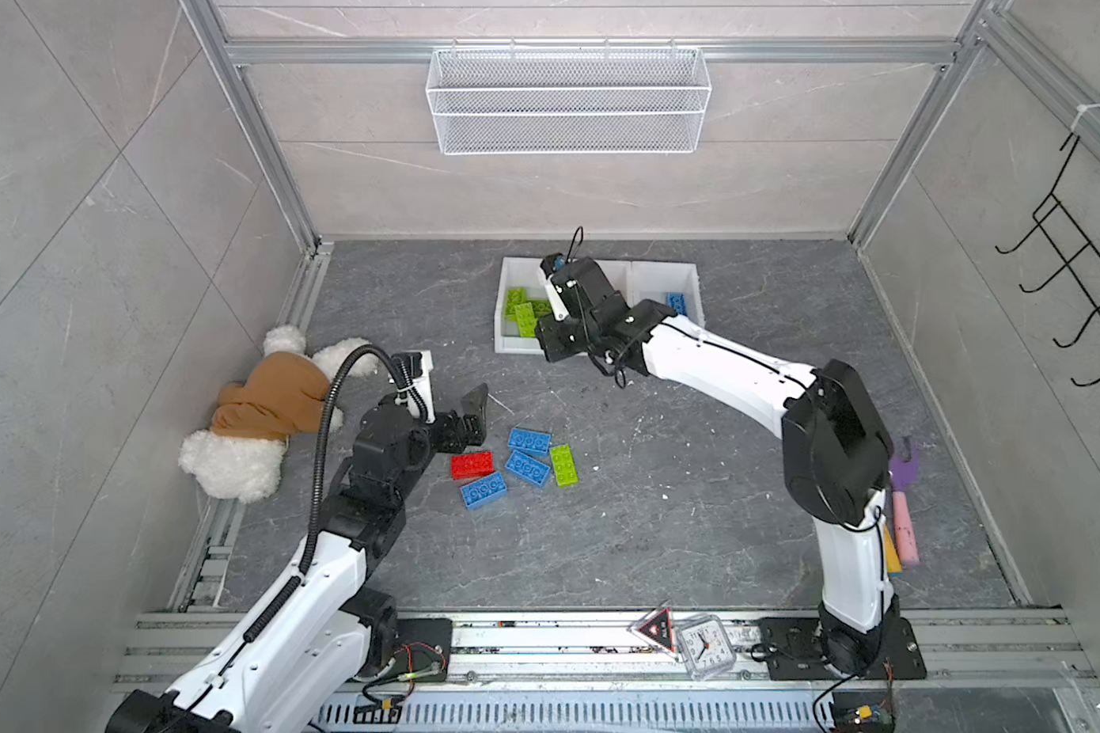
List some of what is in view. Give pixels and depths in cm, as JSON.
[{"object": "green lego brick upright", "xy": [565, 467], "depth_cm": 90.4}, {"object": "red lego brick", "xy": [464, 465], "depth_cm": 89.3}, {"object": "blue lego brick", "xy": [522, 466], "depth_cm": 89.2}, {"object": "white brown plush toy", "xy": [275, 405], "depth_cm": 88.7}, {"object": "blue lego brick", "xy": [539, 443], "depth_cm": 91.8}, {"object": "blue lego brick", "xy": [476, 495], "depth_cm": 87.2}]
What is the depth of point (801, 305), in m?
1.125
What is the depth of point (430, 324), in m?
1.095
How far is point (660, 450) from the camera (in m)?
0.934
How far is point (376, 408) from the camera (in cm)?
64.8
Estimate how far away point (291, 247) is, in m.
1.223
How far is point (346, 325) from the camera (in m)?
1.092
